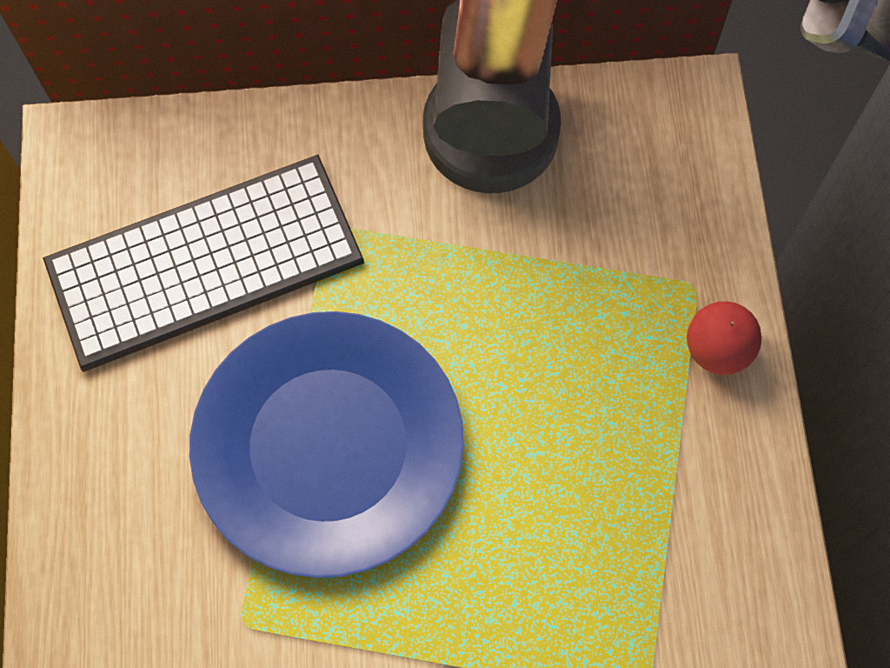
**Question:** Estimate the camera's range to pixel (483,590). Round it. Tell me briefly.
**Answer:** The range from the camera to pixel (483,590) is 1.2 metres.

**Question:** How far from the camera would you say pixel (727,651) is? Round it. Tell me briefly.
**Answer:** The camera is separated from pixel (727,651) by 1.2 metres.

**Question:** what depth is the keyboard located at (201,262) at
Round it. Tell me briefly.
**Answer:** The range from the camera to the keyboard located at (201,262) is 1.3 metres.

